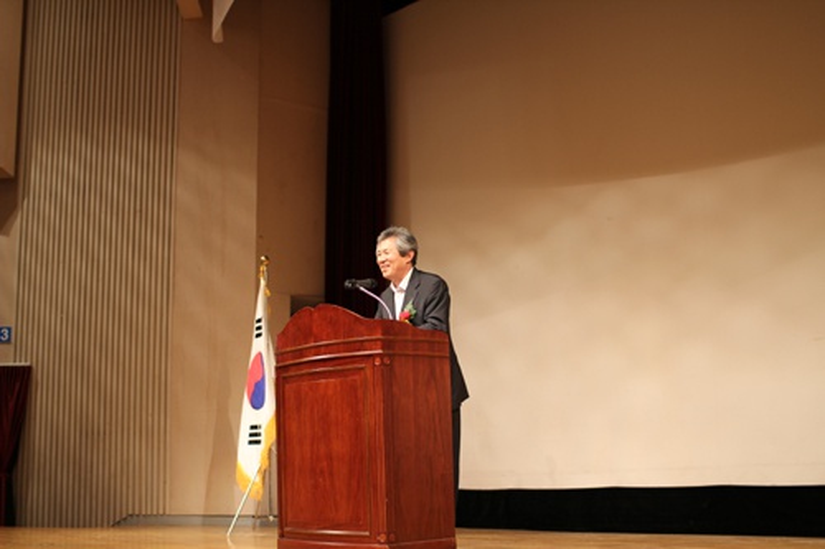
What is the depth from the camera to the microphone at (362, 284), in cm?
343.4
